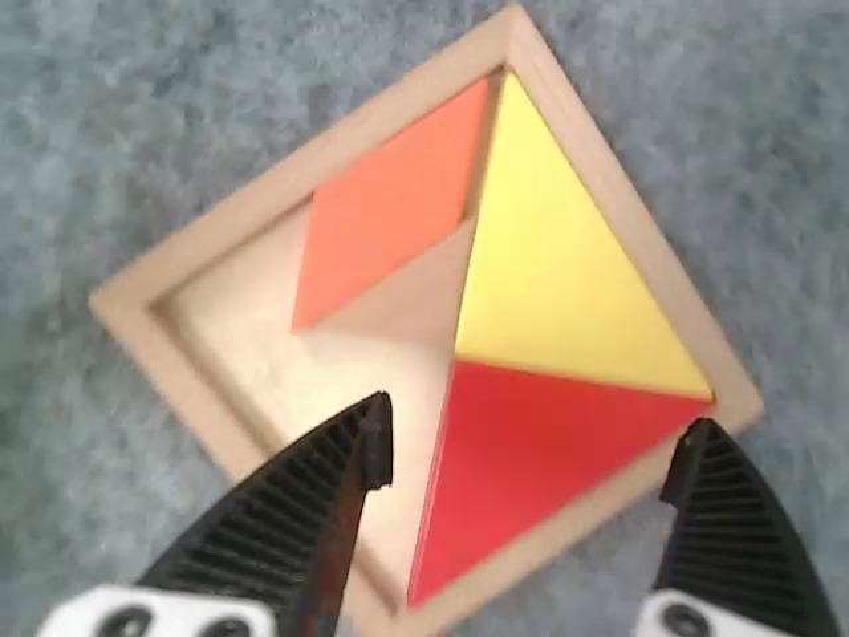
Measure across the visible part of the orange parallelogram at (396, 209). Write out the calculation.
Real size ≈ 2.7 cm
Edge pixels: (360, 156), (425, 250)
Size in pixels = √((425 − 360)² + (250 − 156)²) = 114 px
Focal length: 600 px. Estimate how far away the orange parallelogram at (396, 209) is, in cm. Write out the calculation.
Distance = focal length × real size / size in pixels = 600 × 2.7 / 114 = 14.2 cm
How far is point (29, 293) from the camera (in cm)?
15.0
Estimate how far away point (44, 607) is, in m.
0.161
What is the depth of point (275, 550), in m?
0.084
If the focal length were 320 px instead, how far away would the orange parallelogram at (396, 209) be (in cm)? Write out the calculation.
Distance = focal length × real size / size in pixels = 320 × 2.7 / 114 = 7.6 cm
